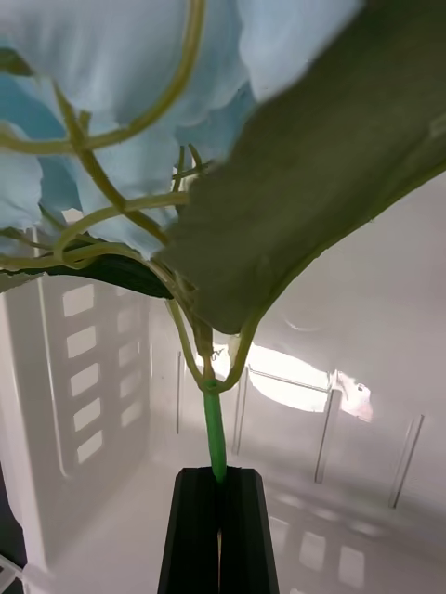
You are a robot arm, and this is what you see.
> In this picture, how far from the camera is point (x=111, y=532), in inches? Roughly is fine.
About 10 in
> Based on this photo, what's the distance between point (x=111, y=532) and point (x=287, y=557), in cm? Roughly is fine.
About 12 cm
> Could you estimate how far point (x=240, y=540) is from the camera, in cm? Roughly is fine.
About 8 cm
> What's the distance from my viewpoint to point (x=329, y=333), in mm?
About 214 mm
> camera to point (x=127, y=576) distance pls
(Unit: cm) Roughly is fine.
About 22 cm
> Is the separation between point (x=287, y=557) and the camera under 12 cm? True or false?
False
